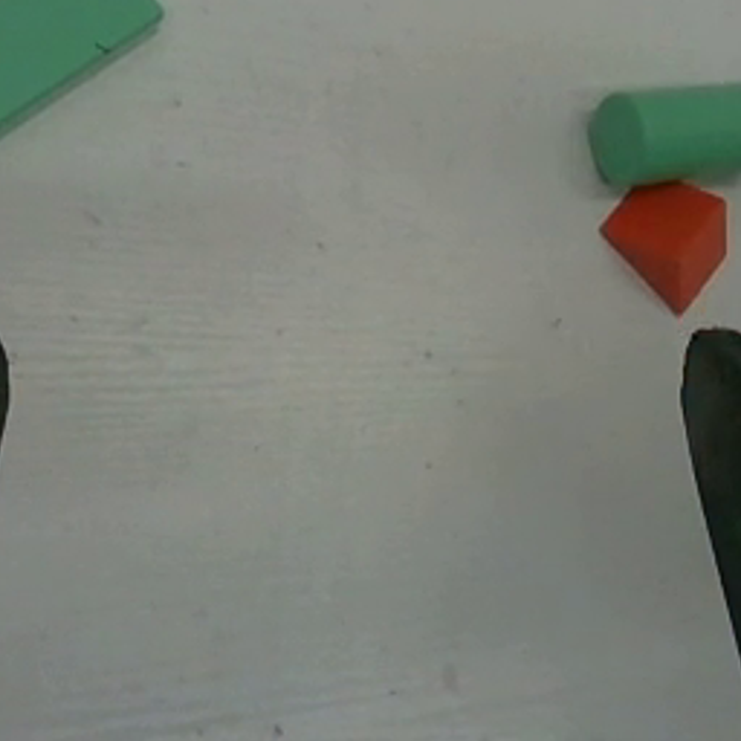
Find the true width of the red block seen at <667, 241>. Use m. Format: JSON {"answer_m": 0.035}
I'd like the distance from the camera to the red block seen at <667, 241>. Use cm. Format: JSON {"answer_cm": 34.7}
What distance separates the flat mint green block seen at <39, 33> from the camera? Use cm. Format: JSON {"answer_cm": 29.0}
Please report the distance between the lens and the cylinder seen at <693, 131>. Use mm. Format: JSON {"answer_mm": 345}
